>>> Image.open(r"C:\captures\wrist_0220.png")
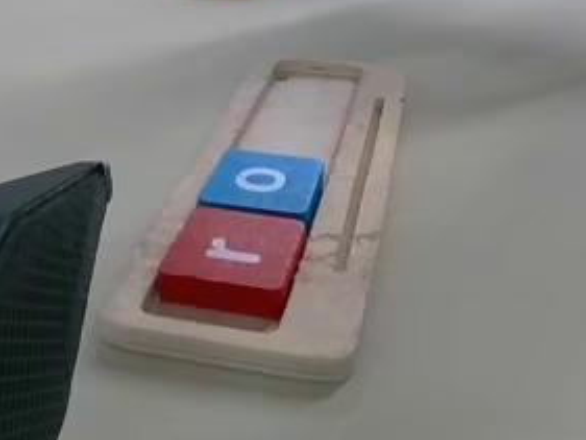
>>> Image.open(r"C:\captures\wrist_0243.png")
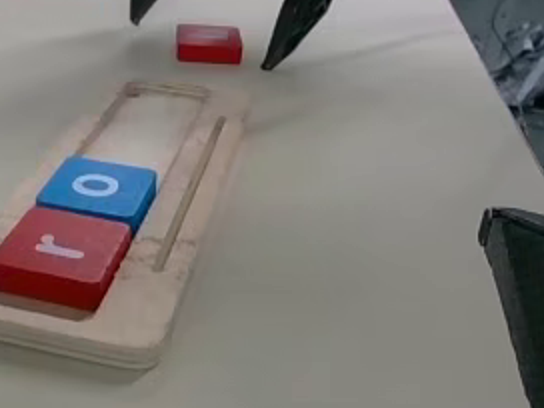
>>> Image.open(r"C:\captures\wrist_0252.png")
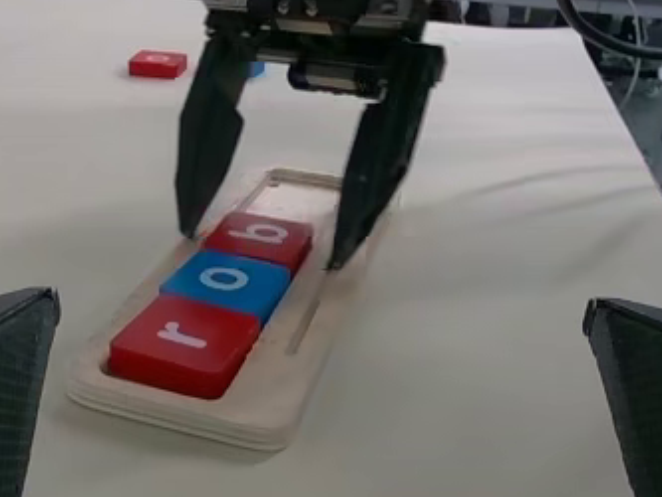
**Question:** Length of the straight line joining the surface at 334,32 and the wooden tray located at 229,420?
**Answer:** About 12.3 cm.

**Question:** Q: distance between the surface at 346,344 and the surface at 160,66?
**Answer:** About 29.3 cm.

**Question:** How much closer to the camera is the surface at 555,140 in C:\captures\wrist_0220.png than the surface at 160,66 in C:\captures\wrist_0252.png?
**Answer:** 17.6 cm.

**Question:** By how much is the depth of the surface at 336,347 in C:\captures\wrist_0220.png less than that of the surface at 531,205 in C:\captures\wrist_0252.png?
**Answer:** 16.0 cm.

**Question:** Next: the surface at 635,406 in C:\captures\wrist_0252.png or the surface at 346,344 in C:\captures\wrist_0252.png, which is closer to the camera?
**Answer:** The surface at 635,406 in C:\captures\wrist_0252.png.

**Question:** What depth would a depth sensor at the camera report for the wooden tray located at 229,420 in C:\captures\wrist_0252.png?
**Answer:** About 18.1 cm.

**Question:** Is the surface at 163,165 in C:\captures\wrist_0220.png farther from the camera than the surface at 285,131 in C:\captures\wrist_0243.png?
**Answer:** No.

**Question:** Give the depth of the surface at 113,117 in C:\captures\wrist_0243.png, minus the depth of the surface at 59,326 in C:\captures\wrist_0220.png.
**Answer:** 20.3 cm.

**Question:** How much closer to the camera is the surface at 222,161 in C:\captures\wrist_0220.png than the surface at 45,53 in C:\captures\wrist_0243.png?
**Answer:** 12.4 cm.

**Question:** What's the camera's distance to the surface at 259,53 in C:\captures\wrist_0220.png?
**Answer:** About 35.1 cm.

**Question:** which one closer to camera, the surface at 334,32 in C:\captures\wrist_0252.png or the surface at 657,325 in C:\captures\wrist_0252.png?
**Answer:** The surface at 657,325 in C:\captures\wrist_0252.png.

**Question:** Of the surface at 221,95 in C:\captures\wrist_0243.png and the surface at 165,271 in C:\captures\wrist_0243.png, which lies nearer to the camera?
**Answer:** The surface at 165,271 in C:\captures\wrist_0243.png.

